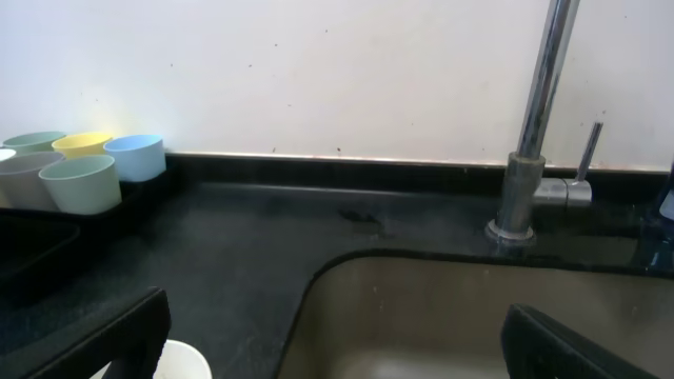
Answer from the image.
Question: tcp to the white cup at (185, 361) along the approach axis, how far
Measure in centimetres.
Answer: About 3.7cm

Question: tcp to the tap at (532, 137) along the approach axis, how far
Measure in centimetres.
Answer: About 27.4cm

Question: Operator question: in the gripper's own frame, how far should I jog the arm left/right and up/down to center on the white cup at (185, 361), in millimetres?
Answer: 76mm to the left, 82mm down

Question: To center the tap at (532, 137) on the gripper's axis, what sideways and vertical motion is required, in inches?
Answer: 7.9in to the right, 1.8in down

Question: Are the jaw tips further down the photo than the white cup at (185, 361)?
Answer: No

